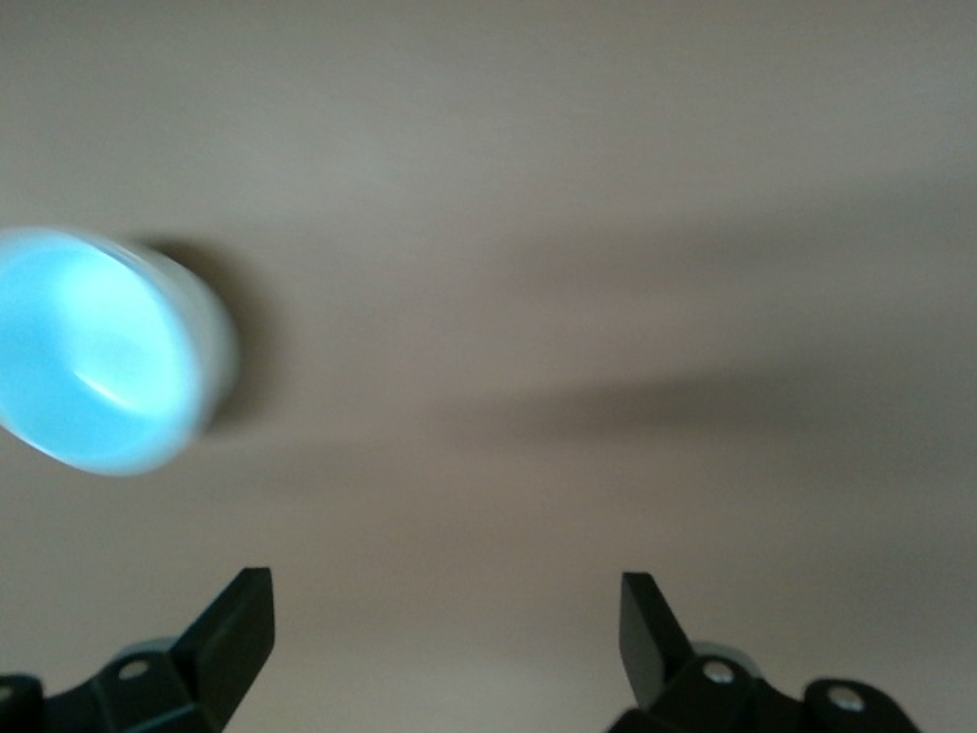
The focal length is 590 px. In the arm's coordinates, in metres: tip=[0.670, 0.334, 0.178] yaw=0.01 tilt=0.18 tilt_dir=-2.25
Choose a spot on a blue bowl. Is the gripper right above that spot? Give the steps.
Blue bowl: pixel (116, 342)
Going straight down, the gripper lands at: (506, 394)
Error right in the image: about -0.215 m
Error up in the image: about 0.033 m
Image right, in the arm's axes = (cos(yaw), sin(yaw)) = (cos(0.01), sin(0.01)) = (1.000, 0.010)
Image up, in the arm's axes = (-sin(yaw), cos(yaw)) = (-0.010, 1.000)
Move = error right * image right + error up * image up = -0.215 * (1.000, 0.010) + 0.033 * (-0.010, 1.000) = (-0.215, 0.031) m
Target = tip + move = (0.670, 0.334) + (-0.215, 0.031) = (0.455, 0.365) m
Length of the move = sqrt((-0.215)^2 + 0.031^2) = 0.217 m
Lined up (within 0.02 m)? 0.217 >= 0.02, so no
